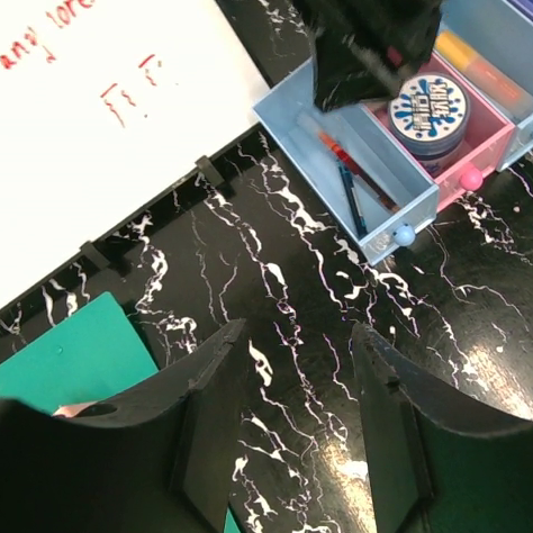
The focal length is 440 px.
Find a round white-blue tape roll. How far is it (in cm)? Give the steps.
Position in the image: (431, 109)
Endpoints: (405, 145), (463, 87)
Apparent span = √((463 − 405)² + (145 − 87)²) = 82 px
Real span ≈ 6.4 cm
Distance from the camera = focal length × real span / apparent span = 440 × 6.4 / 82 = 34.3 cm
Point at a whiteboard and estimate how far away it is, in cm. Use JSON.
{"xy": [83, 104], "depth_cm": 39.5}
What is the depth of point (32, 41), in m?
0.368
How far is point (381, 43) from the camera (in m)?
0.252
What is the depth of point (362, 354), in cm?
13.3
